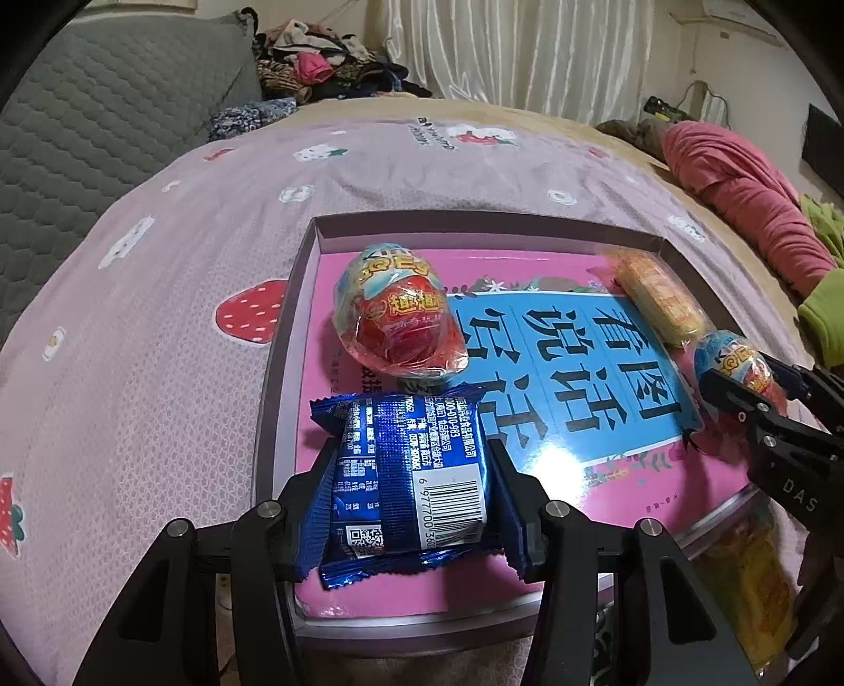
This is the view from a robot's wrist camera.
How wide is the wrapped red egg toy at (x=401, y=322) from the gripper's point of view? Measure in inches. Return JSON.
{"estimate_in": 1.9}
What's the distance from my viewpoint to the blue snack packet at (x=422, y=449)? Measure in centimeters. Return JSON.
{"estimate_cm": 10.3}
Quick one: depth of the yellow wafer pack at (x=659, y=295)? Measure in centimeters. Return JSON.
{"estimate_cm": 17.2}
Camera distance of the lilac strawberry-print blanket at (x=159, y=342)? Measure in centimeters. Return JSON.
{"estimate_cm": 15.5}
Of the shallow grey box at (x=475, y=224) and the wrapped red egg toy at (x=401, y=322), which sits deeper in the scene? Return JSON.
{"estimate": "shallow grey box"}
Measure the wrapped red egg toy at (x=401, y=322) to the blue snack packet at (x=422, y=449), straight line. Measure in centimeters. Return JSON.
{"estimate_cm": 4.9}
